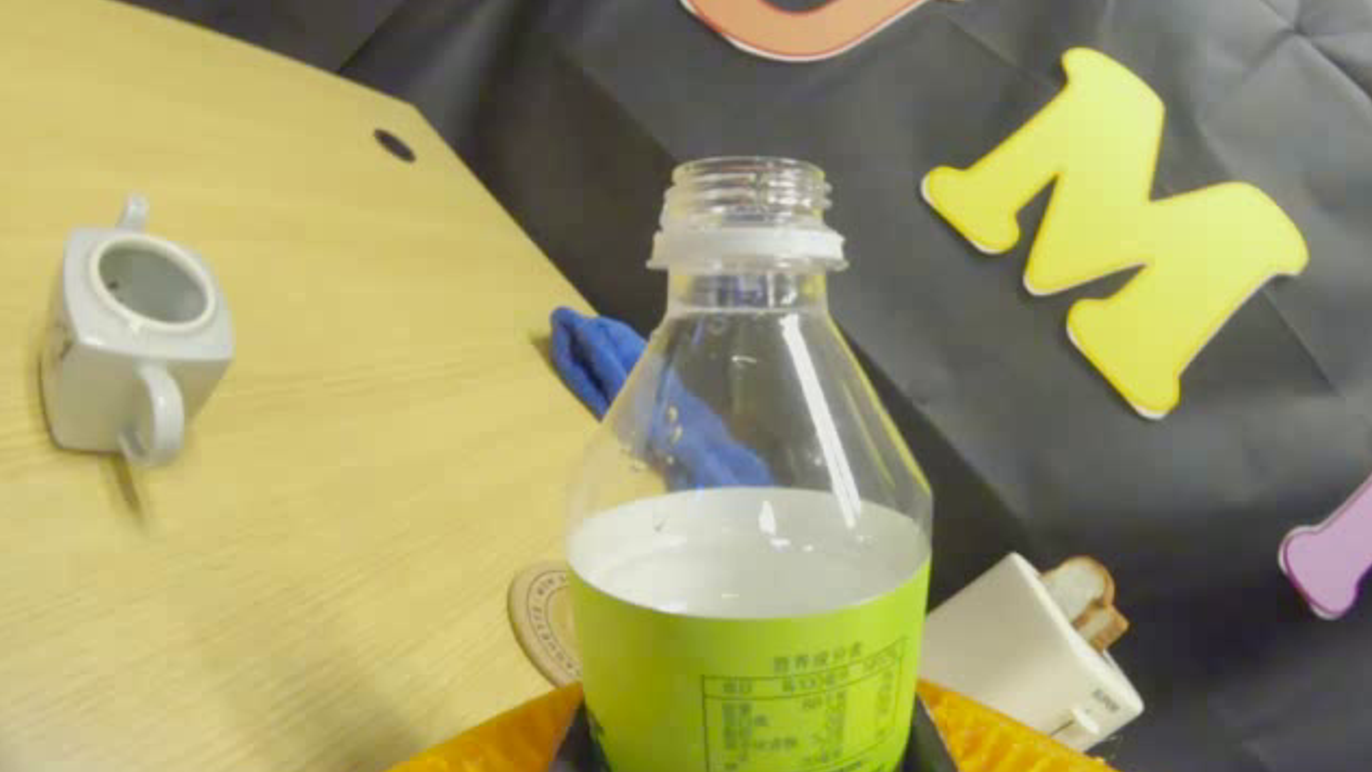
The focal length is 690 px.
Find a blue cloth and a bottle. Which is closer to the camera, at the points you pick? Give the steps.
Blue cloth: at (597, 343), depth ≈ 55.4 cm
Bottle: at (751, 495), depth ≈ 9.3 cm
Comparison: 9.3 < 55.4
Closer to the camera: bottle
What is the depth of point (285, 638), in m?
0.191
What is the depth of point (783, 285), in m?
0.102
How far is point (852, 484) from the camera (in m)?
0.096
